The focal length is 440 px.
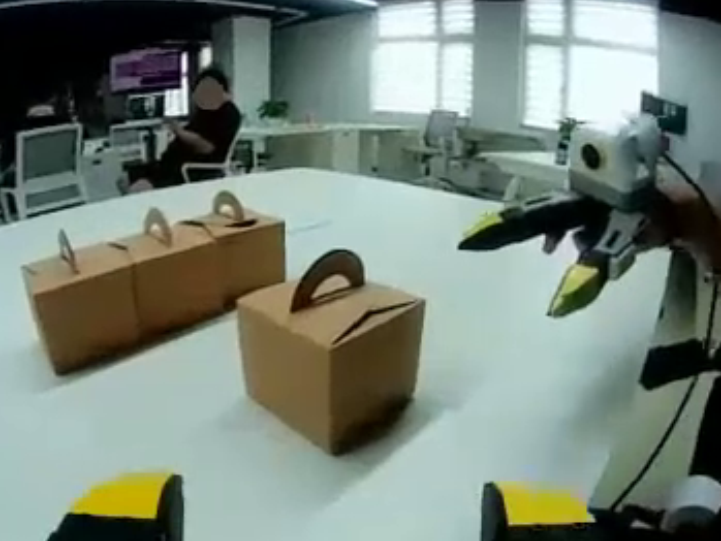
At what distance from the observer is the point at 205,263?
0.417 meters

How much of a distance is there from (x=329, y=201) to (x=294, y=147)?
370.9cm

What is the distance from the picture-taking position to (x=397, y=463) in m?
0.265

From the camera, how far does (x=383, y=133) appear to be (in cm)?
467.6

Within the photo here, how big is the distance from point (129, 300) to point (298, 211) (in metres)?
0.537

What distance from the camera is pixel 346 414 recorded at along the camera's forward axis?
26.3cm

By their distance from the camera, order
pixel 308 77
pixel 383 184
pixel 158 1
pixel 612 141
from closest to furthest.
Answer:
pixel 612 141, pixel 383 184, pixel 158 1, pixel 308 77

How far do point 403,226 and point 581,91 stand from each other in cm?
426.3

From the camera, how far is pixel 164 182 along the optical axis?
2390 millimetres

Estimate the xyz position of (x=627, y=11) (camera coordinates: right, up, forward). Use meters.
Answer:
(2.842, 2.692, 3.332)

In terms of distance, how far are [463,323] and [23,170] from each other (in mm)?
2546

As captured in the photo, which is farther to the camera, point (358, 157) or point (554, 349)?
point (358, 157)

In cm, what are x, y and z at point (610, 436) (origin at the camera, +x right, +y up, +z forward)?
(19.7, -12.5, 28.1)

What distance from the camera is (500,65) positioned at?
4316 millimetres

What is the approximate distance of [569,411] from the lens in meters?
0.313

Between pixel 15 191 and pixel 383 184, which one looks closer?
pixel 383 184

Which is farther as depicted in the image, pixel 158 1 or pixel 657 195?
pixel 158 1

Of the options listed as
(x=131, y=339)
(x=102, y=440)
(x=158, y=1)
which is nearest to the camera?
(x=102, y=440)

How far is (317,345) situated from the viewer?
243 mm

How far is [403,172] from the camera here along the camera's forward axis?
15.756 feet

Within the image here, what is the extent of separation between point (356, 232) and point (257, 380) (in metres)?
0.462

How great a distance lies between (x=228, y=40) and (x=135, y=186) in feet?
13.677

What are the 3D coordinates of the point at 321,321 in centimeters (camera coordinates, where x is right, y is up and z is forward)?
(-2.4, -3.1, 26.5)
